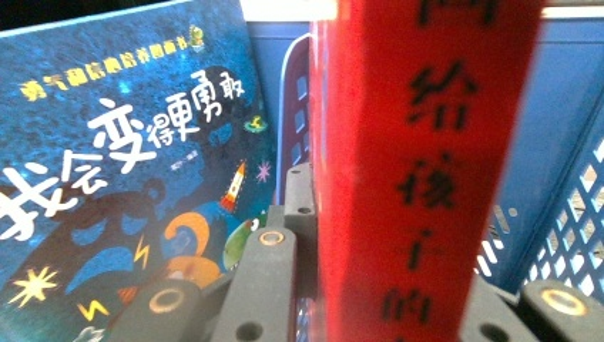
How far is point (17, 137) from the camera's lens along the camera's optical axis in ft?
0.422

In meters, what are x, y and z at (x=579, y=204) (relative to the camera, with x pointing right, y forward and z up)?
(0.175, 0.193, -0.022)

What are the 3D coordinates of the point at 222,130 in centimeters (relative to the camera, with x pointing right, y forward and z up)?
(-5.8, 23.1, 3.0)

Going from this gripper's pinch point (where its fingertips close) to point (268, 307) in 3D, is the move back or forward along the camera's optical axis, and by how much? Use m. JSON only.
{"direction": "back", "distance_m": 0.059}

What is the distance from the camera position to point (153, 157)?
0.603 feet

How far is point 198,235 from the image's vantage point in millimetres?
226

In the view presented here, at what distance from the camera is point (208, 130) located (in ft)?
0.718

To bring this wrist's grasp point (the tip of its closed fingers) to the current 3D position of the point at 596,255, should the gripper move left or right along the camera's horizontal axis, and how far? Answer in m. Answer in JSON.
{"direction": "right", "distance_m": 0.156}

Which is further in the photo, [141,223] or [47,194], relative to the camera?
[141,223]

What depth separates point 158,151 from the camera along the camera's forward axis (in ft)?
0.614

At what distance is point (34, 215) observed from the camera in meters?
0.138

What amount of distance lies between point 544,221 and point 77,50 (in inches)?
12.29

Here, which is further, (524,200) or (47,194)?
(524,200)

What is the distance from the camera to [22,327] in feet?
0.461

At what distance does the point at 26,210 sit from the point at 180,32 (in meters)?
0.125

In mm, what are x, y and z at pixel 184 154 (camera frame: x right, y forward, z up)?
(-77, 204, 10)

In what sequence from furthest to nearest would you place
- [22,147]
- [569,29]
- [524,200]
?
[524,200] > [569,29] > [22,147]

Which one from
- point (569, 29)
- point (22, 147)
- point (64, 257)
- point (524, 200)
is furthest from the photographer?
point (524, 200)

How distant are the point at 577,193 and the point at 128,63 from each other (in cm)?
28.0

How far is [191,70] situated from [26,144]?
9.9 centimetres

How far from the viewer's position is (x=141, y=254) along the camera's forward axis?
0.613 feet

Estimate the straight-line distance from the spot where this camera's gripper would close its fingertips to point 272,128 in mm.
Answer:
179

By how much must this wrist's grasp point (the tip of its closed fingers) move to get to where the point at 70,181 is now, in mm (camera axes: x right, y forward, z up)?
(-120, 35, 1)

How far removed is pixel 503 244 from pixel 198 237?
0.246 meters

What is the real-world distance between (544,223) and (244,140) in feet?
0.780

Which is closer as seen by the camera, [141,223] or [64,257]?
[64,257]

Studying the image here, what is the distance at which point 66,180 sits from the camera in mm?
146
